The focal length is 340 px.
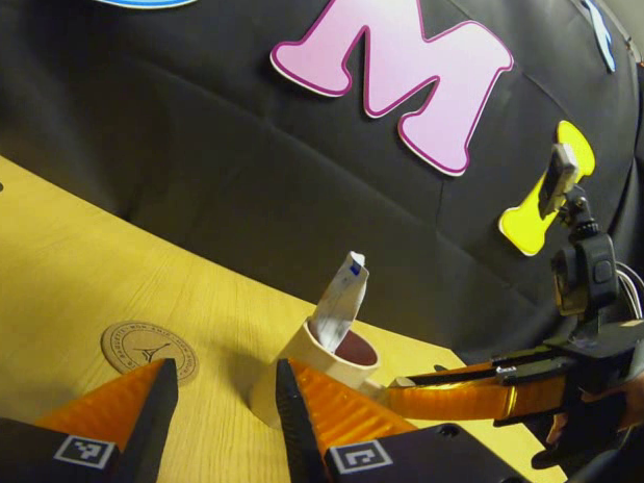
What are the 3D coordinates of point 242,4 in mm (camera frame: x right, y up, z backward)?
(-82, 359, -332)

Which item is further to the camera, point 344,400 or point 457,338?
point 457,338

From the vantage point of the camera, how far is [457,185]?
0.536 metres

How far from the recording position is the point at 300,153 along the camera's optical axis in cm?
45.9

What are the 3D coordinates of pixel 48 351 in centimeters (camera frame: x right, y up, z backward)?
(-18.0, -9.5, -16.1)

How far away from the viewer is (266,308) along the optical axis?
1.499ft

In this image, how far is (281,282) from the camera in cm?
58.7

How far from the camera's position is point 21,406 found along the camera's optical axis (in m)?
0.107

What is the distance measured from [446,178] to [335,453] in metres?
0.524

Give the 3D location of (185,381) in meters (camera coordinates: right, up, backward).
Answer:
(-0.098, -0.128, -0.225)

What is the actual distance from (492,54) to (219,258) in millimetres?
637

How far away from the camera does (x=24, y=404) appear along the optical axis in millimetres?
110

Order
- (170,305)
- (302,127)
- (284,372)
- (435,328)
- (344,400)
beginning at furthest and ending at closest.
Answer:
(435,328)
(302,127)
(170,305)
(284,372)
(344,400)

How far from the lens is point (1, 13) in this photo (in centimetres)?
21.2

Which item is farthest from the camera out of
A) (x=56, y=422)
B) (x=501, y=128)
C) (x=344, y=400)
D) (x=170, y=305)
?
(x=501, y=128)

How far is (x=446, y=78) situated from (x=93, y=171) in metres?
0.594

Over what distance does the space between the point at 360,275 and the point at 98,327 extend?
0.215 meters

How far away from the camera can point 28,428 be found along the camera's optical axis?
52 millimetres

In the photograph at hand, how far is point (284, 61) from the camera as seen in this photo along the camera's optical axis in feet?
1.253

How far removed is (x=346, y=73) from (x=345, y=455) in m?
0.466

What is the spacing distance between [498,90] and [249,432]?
63.7 cm

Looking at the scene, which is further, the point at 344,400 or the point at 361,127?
the point at 361,127

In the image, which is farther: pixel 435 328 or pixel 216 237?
pixel 435 328
